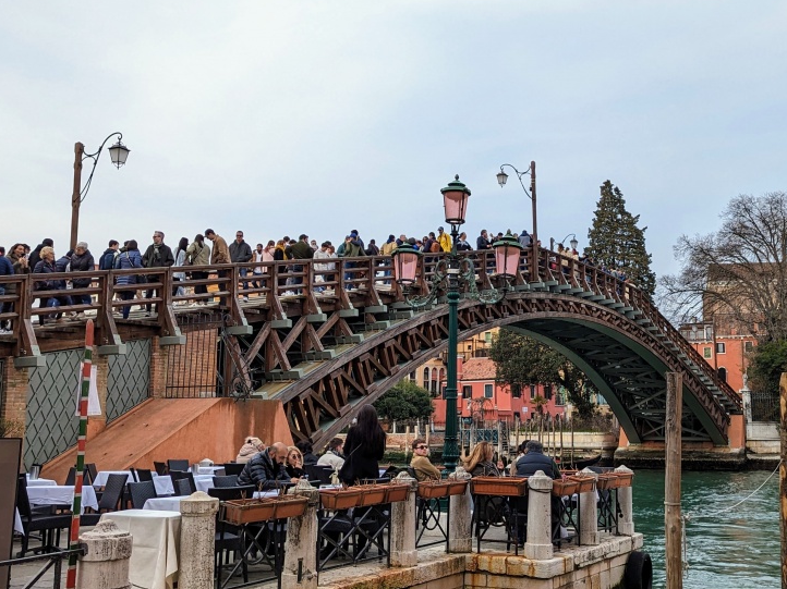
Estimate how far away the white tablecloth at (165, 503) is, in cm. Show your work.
Edges: (142, 509), (187, 497)
Physical size ≈ 38.1 cm
Size in the image = sqrt((187 - 142)^2 + (509 - 497)^2) = 47 px
Focal length ≈ 940 px
Depth = focal length * physical size / size in the image = 940 * 38.1 / 47 = 762.0 cm
